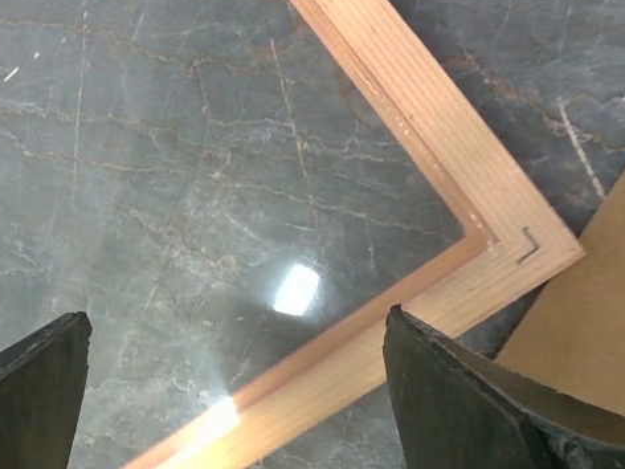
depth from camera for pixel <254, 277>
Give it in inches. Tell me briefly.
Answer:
I'd estimate 7.6 inches.
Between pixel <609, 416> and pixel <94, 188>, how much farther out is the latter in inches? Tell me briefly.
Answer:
Pixel <94, 188> sits 4.7 inches further back.
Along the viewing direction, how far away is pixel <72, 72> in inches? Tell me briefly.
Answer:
Roughly 8.0 inches from the viewpoint.
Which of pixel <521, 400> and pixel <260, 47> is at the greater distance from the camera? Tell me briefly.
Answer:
That would be pixel <260, 47>.
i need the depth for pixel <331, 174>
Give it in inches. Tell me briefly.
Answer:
That's 7.4 inches.
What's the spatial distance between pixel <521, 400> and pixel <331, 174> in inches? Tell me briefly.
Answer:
About 4.4 inches.
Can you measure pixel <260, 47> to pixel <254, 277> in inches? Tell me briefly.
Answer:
It's about 3.0 inches.
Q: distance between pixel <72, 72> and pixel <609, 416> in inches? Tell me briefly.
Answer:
approx 7.7 inches
